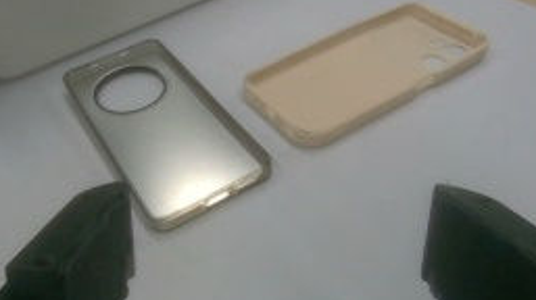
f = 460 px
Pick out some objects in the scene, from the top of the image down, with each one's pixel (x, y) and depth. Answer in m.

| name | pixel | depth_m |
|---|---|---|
| beige phone case | [361, 71] | 0.320 |
| gray phone case | [182, 155] | 0.283 |

